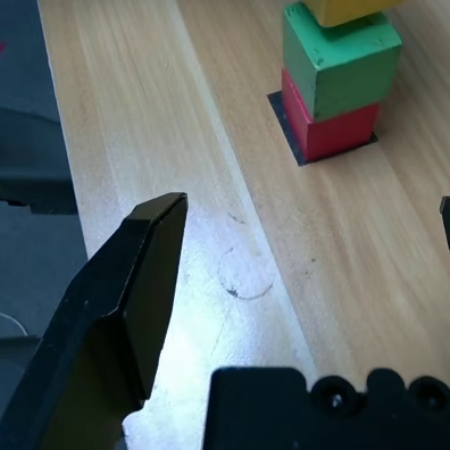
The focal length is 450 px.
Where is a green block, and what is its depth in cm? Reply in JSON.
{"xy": [342, 66], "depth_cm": 19.2}
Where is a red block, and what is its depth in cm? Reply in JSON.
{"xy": [347, 131], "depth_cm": 23.9}
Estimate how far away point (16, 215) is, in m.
1.06
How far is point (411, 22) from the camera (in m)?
0.30
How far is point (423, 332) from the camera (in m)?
0.21
